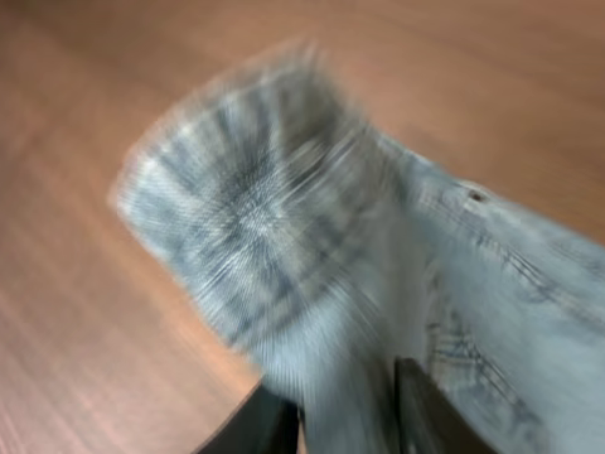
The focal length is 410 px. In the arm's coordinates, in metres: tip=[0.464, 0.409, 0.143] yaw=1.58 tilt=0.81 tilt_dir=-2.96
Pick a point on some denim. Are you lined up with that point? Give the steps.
Denim: at (537, 307)
Where the gripper would land, going straight down: (402, 379)
Gap right in the image ≈ 0.075 m
Gap up in the image ≈ 0.037 m
Image right, in the arm's axes = (cos(yaw), sin(yaw)) = (cos(1.58), sin(1.58)) = (-0.009, 1.000)
Image up, in the arm's axes = (-sin(yaw), cos(yaw)) = (-1.000, -0.009)
Move = gap right · image right + gap up · image up = 0.075 · (-0.009, 1.000) + 0.037 · (-1.000, -0.009) = (-0.038, 0.075) m
Goal = tip + move = (0.464, 0.409) + (-0.038, 0.075) = (0.426, 0.484) m
Distance to move = √((-0.038)² + 0.075²) = 0.084 m
Lined up (within 0.02 m)? 0.084 ≥ 0.02, so no
